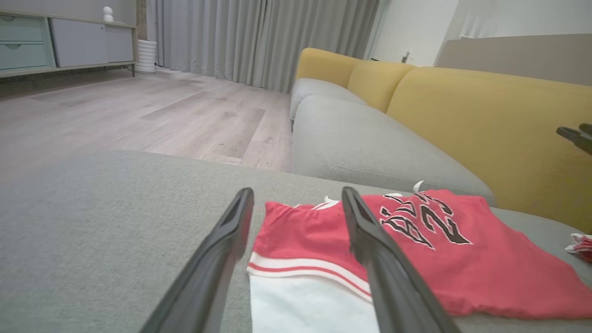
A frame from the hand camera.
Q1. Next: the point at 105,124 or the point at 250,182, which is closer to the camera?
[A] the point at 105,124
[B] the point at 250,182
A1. [B] the point at 250,182

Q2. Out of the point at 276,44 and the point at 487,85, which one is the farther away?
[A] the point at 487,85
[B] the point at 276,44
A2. [B] the point at 276,44

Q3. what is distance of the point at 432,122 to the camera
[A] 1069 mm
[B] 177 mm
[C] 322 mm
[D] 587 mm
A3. [A] 1069 mm

